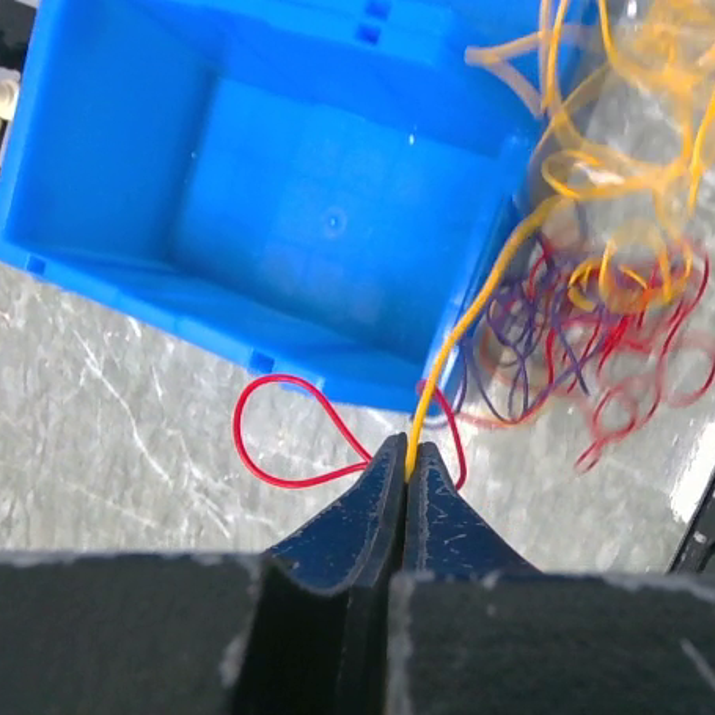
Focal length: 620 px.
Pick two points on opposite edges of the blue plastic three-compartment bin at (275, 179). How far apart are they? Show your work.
Actual size ≈ 24.7 cm
Opposite edges: (20, 104), (517, 219)
Size in the image = √((517 − 20)² + (219 − 104)²) = 510 px
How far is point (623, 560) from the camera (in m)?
0.336
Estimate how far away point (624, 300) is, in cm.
32.9
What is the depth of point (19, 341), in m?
0.449
